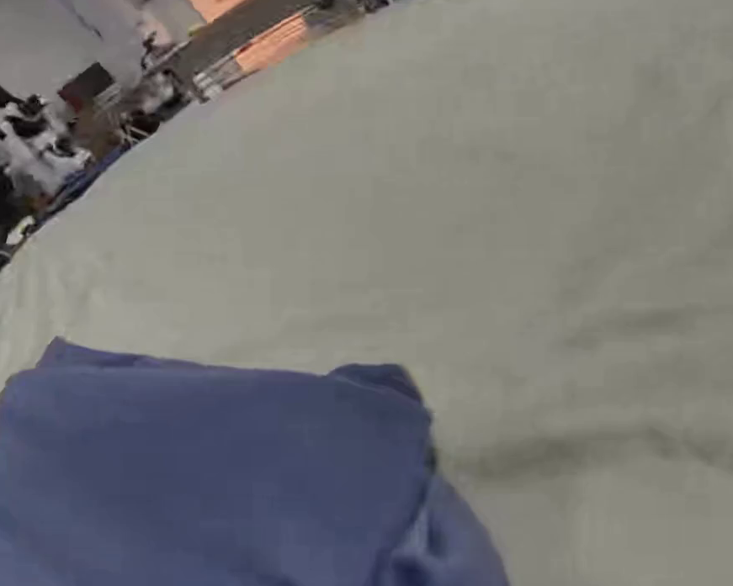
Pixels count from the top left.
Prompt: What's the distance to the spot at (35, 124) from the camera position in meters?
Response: 3.08 meters

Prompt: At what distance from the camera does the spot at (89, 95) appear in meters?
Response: 4.56 meters

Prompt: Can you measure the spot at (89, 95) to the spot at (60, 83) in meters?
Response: 0.55 meters

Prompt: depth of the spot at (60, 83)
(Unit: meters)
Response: 4.61 meters

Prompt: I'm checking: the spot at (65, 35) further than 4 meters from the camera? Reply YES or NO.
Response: YES

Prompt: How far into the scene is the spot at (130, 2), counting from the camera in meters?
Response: 4.91 meters

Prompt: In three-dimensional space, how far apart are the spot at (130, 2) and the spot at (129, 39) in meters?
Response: 0.52 meters

